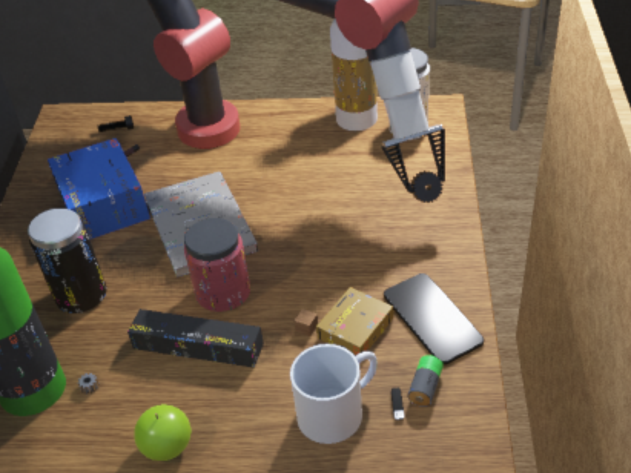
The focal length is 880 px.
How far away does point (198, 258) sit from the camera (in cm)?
123.6

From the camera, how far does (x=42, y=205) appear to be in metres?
1.51

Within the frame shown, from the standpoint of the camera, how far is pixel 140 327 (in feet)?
4.10

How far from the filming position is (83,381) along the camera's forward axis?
122.3 centimetres

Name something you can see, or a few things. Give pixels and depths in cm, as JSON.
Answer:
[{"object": "box", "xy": [197, 338], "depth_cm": 122.8}, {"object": "book", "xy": [191, 208], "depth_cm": 145.1}, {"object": "gear", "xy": [430, 183], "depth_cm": 133.5}, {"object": "jar", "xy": [66, 260], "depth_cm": 125.0}]

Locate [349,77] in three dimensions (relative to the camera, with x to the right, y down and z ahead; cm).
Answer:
(5.8, -27.3, 152.0)

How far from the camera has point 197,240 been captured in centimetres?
124.7

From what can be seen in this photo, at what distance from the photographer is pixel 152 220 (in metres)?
1.46

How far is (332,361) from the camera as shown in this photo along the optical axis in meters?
1.15

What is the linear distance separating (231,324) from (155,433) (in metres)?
0.20

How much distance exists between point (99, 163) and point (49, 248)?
26.6cm

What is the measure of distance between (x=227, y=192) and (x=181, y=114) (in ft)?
0.72

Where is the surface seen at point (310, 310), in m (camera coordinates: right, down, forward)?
(-0.006, 0.109, 1.299)

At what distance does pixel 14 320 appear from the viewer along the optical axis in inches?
43.20
